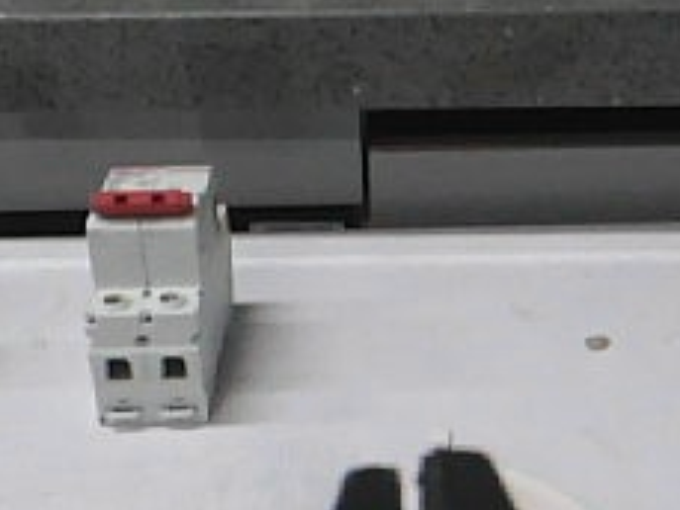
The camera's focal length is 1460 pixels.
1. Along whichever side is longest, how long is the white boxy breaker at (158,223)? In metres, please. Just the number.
0.083
